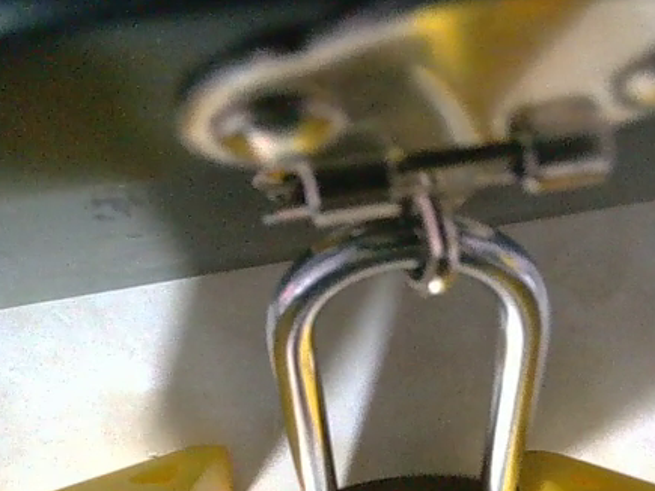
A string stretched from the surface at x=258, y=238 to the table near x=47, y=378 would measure 2 inches.
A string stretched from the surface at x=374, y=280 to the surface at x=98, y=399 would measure 2 inches.
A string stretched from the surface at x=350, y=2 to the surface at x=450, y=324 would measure 3 inches.
